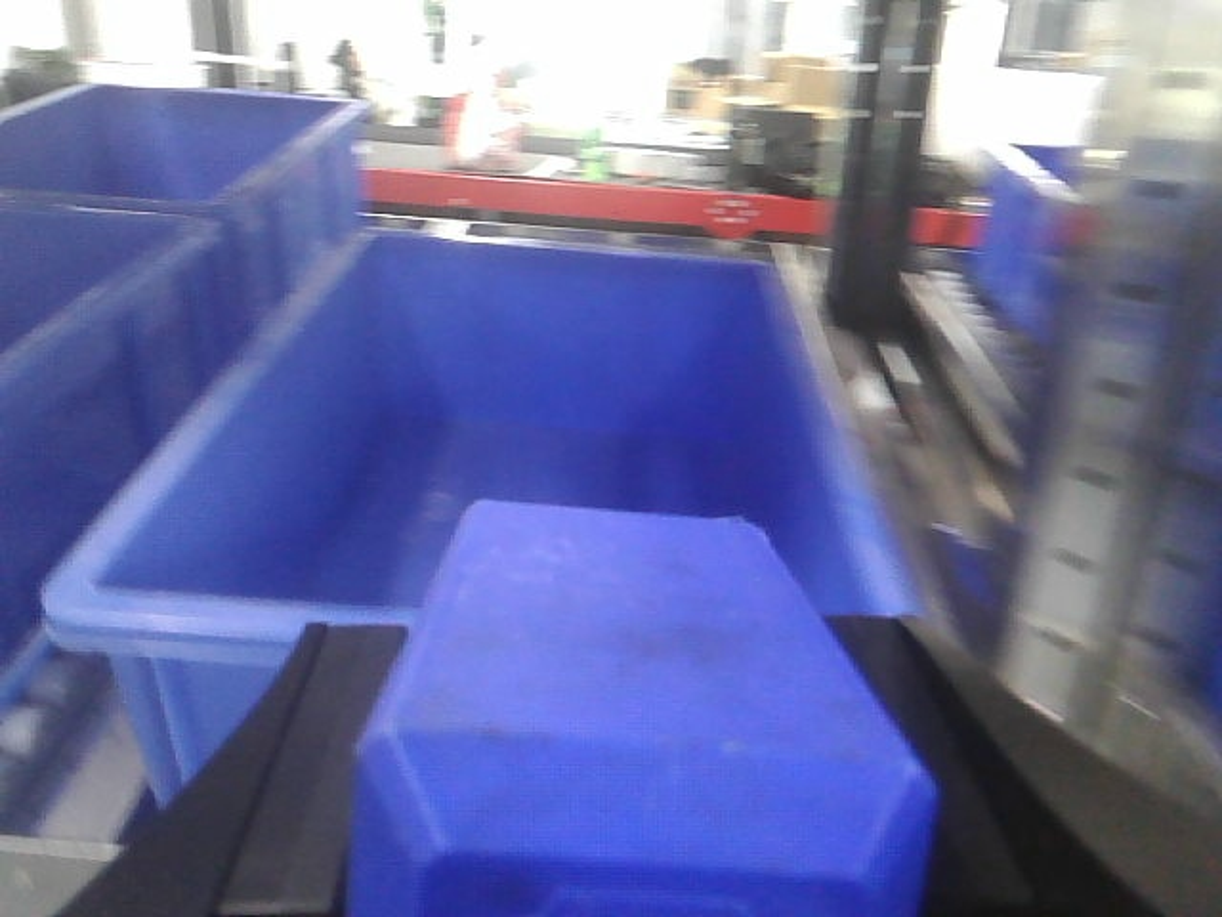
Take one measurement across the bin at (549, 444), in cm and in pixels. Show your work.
True size ≈ 42.7 cm
Edge pixels: (64, 566), (816, 378)
Size in the image = sqrt((816 - 64)^2 + (566 - 378)^2) = 775 px
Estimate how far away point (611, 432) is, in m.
0.839
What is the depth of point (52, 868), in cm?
42.7
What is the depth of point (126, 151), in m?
1.157
